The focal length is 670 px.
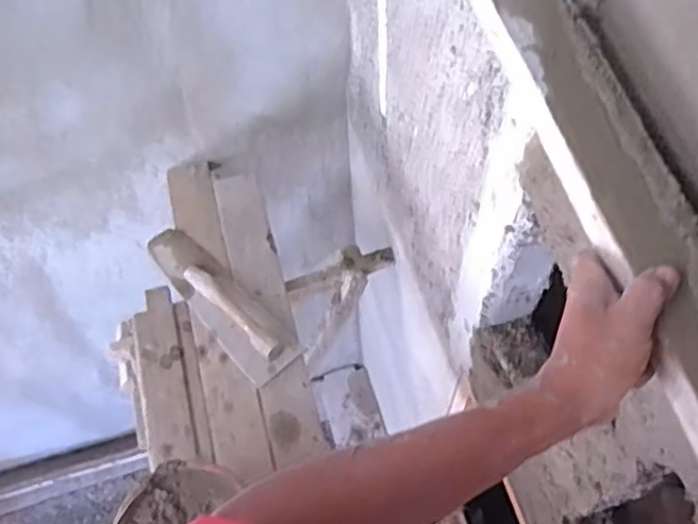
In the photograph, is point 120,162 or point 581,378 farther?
point 120,162

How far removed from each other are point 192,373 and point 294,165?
28.97 inches

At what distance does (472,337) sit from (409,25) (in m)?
0.549

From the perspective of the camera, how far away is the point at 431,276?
144.7cm

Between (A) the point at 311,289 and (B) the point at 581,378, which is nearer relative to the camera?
(B) the point at 581,378

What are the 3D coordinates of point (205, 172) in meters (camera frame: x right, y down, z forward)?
(-0.398, -0.250, 1.872)

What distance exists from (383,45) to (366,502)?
111.0cm

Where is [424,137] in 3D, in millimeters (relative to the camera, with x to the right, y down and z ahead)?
(136, -225, 1221)

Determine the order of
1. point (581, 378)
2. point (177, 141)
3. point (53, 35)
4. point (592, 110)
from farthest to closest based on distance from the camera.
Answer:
point (177, 141), point (53, 35), point (592, 110), point (581, 378)

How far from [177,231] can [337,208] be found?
71.4cm

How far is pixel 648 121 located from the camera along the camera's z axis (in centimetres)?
50.5

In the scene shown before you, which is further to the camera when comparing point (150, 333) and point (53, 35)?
point (150, 333)

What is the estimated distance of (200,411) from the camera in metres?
1.506

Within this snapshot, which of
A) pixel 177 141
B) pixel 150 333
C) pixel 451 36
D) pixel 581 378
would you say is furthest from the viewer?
pixel 177 141

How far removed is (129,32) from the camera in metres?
1.490

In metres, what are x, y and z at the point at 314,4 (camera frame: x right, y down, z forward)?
(-0.079, -0.590, 1.545)

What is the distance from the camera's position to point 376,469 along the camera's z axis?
414 millimetres

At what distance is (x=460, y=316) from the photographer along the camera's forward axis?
4.110 ft

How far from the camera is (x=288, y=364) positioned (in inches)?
60.37

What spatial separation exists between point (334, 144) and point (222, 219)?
1.387 ft

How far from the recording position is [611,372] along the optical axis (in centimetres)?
41.2

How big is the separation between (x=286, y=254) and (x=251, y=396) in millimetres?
964

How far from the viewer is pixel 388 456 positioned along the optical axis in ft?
1.375
